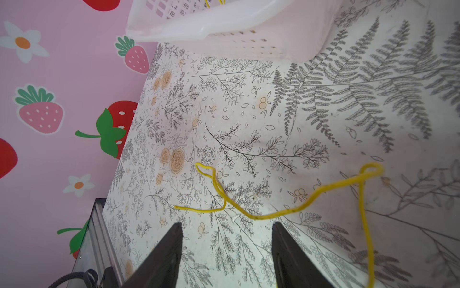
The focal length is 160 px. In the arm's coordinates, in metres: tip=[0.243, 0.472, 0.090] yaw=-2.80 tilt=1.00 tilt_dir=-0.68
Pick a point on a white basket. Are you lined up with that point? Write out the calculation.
White basket: pixel (257, 34)
Where the gripper would land if lowered straight down: (276, 220)
Offset right in the picture: about 0.033 m (as if seen from straight overhead; perspective puts the point's pixel left of the landing spot)
Offset up in the picture: about 0.117 m
Picture right, in the arm's axes = (cos(yaw), sin(yaw)) = (cos(-2.80), sin(-2.80)) = (-0.942, -0.335)
Picture up, in the arm's axes = (-sin(yaw), cos(yaw)) = (0.335, -0.942)
Move = offset right * picture right + offset up * picture up = 0.033 * (-0.942, -0.335) + 0.117 * (0.335, -0.942) = (0.008, -0.121) m
Target = tip + move = (0.243, 0.472) + (0.008, -0.121) = (0.251, 0.351) m
Distance to move = sqrt(0.008^2 + (-0.121)^2) = 0.121 m
Lined up (within 0.02 m)? 0.121 >= 0.02, so no
